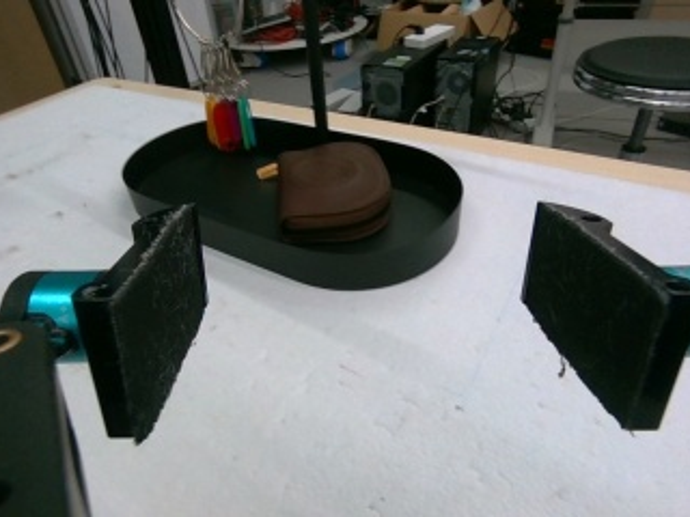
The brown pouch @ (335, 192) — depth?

It's 33.8 cm away.

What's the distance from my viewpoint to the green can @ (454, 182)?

I can't spot any green can.

